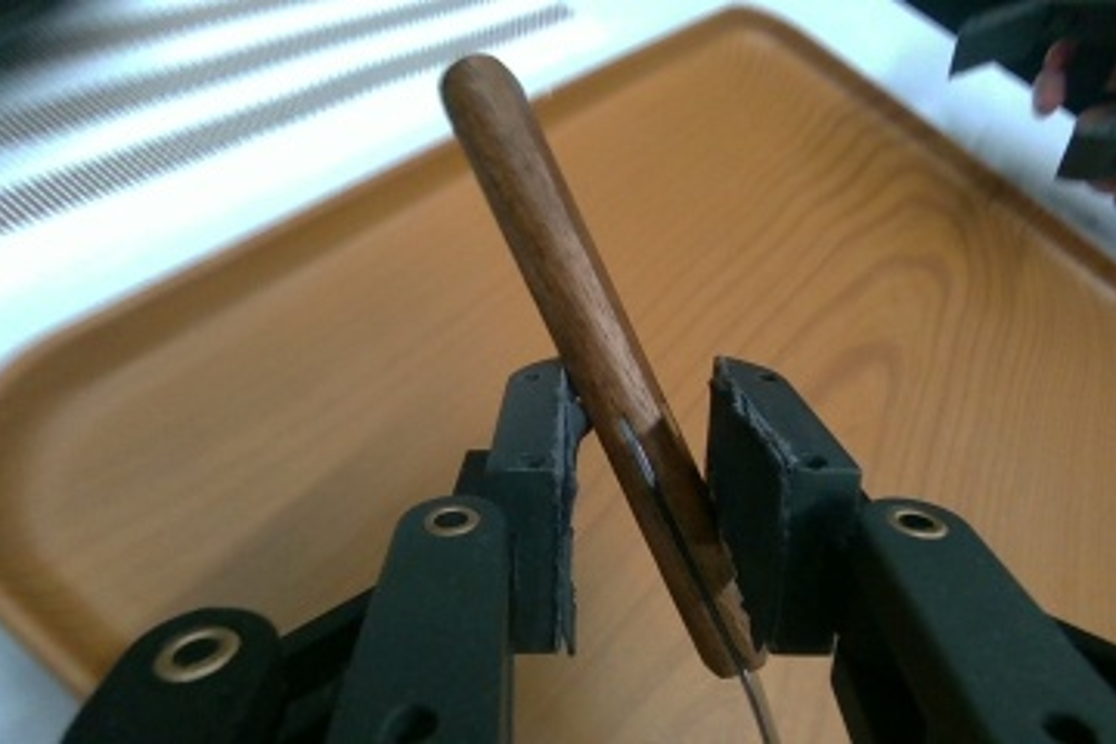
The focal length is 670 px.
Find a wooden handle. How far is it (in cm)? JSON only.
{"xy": [547, 249], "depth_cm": 9.1}
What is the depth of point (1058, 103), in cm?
32.2
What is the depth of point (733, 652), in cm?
9.3
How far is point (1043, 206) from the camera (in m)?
0.33
